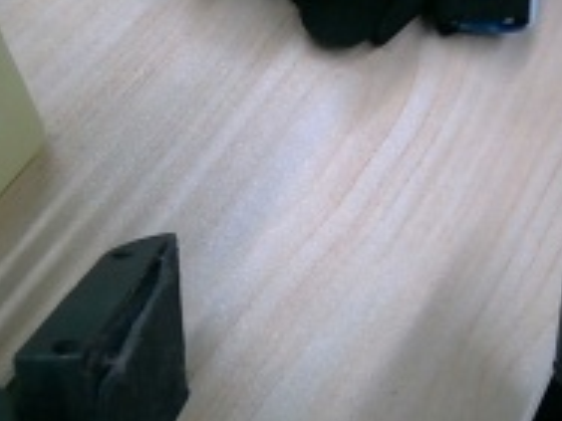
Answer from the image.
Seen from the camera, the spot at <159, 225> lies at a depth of 0.124 meters.
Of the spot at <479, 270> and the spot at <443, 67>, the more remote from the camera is the spot at <443, 67>.
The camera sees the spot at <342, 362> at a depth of 0.112 meters.
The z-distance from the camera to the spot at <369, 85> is 0.139 meters.
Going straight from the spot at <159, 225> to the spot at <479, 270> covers 0.061 meters.
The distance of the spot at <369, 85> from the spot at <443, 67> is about 0.018 meters.
